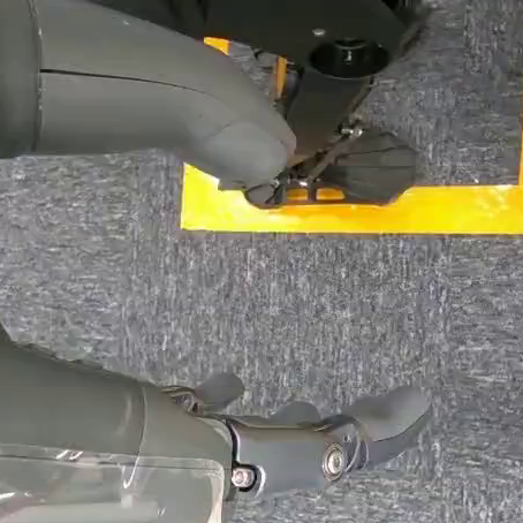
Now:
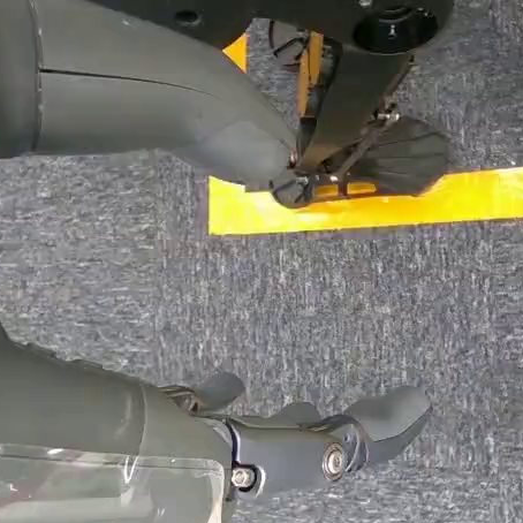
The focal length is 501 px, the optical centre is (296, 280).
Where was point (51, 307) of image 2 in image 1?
[19, 289]
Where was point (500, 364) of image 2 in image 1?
[451, 374]
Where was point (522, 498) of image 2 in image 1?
[463, 502]
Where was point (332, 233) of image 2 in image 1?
[300, 236]
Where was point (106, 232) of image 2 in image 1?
[79, 219]
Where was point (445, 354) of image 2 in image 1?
[400, 360]
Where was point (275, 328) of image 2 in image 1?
[239, 325]
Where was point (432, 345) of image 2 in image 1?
[388, 351]
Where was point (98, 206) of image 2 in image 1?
[72, 193]
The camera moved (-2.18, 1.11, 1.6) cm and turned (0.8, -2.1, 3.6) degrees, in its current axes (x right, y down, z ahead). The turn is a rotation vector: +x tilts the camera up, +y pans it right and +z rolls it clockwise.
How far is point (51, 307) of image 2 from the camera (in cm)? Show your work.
Match in image 1: (19, 289)
Lens distortion: small
Corrected for the turn = (19, 289) rotated by (-0.8, 2.1, -3.6) degrees = (44, 312)
Shift in x = 44 - 51 = -7 px, too small to triangulate
Depth: about 83.2 cm
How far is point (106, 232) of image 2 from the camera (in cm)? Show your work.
Match in image 1: (79, 219)
Lens distortion: small
Corrected for the turn = (79, 219) rotated by (-0.8, 2.1, -3.6) degrees = (98, 240)
Shift in x = 98 - 106 = -8 px, too small to triangulate
Depth: about 80.0 cm
